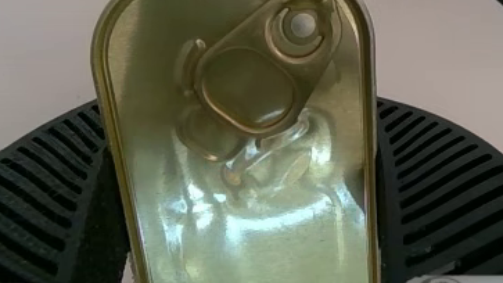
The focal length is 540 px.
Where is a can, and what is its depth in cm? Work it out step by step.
Position in the image: (232, 68)
Edges: (119, 183), (374, 157)
Apparent span = sqrt((374 - 119)**2 + (183 - 157)**2) = 256 px
Physical span ~ 5.1 cm
Depth = focal length * physical span / apparent span = 540 * 5.1 / 256 = 10.8 cm
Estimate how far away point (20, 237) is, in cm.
8.6
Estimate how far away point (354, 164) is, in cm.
11.1
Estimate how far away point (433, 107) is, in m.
0.37
